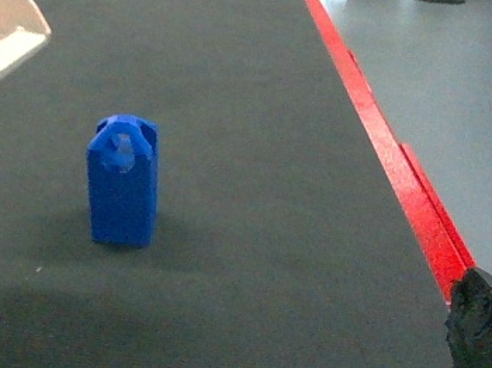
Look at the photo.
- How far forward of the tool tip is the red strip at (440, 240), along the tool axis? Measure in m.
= 0.265
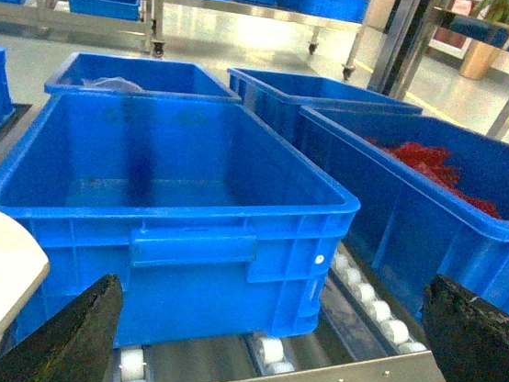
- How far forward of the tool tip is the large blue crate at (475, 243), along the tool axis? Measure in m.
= 0.248
